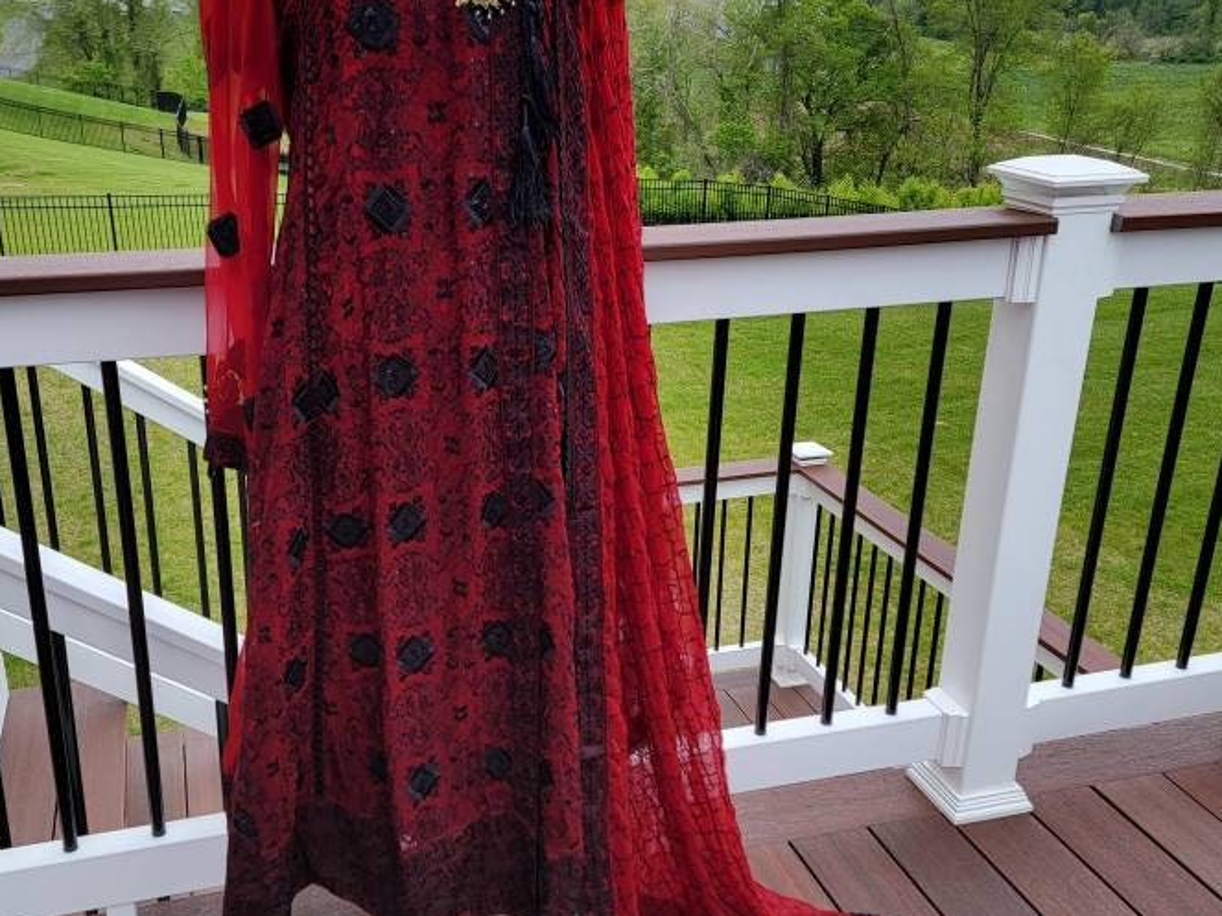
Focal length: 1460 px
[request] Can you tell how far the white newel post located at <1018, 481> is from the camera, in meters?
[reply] 2.00
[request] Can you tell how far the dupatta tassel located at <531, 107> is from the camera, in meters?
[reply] 1.32
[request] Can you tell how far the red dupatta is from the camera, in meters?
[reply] 1.66
